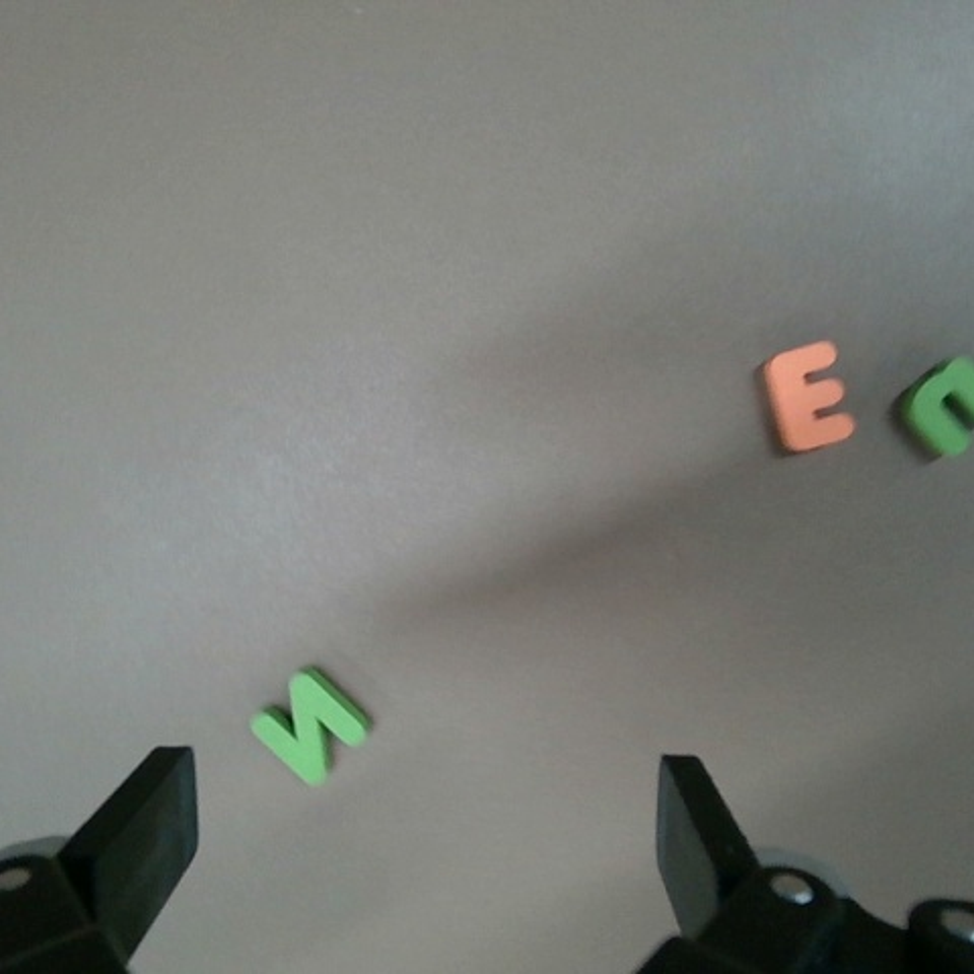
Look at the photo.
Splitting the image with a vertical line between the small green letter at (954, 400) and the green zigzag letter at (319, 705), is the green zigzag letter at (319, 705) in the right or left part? left
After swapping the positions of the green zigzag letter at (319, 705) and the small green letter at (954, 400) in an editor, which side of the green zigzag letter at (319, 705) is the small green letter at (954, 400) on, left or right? left
